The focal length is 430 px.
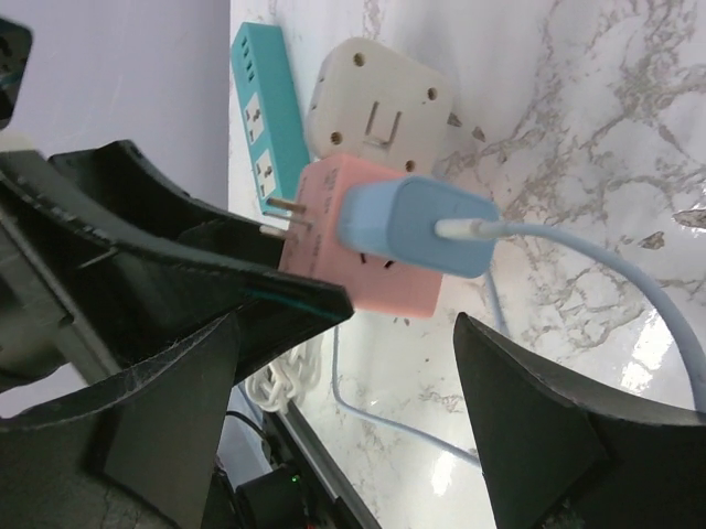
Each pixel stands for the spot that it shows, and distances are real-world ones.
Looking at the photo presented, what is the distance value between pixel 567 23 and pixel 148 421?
0.20 meters

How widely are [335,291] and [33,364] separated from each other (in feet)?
0.41

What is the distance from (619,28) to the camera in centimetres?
15.4

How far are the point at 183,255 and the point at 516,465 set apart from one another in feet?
0.38

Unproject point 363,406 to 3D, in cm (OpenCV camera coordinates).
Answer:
(1.0, 11.0, 33.8)

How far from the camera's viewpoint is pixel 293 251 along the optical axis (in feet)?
0.63

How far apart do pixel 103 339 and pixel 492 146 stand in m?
0.18

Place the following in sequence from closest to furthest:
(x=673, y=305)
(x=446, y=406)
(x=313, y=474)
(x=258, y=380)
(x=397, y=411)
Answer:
(x=673, y=305) → (x=446, y=406) → (x=397, y=411) → (x=313, y=474) → (x=258, y=380)

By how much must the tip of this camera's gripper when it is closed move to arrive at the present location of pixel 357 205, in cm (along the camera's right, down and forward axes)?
(0.4, -4.2, 0.7)

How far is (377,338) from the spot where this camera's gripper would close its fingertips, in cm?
16.5

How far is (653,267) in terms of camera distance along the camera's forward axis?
0.15m

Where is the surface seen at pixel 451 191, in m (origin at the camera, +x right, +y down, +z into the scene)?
(0.033, -0.025, 0.143)

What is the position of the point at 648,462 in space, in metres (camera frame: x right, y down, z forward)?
(0.037, 0.024, 0.053)

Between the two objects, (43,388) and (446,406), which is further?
(43,388)

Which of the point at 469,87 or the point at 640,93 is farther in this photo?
the point at 469,87

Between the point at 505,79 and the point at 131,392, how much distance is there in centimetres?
19.3

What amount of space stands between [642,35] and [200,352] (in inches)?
7.00

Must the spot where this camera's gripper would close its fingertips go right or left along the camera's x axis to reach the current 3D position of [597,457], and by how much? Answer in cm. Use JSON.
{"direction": "right", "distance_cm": 3.8}

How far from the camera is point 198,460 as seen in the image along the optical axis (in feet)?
0.36

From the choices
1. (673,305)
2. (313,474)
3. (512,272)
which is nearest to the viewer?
(673,305)

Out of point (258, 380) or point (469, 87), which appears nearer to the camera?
point (469, 87)

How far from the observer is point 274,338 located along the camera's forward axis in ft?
0.54

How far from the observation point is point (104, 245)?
0.13m

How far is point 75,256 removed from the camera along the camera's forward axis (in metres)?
0.14

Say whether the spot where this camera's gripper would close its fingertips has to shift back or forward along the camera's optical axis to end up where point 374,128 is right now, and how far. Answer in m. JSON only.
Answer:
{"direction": "forward", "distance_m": 0.048}

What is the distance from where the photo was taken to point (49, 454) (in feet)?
0.19

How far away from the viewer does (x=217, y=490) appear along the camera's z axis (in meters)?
0.39
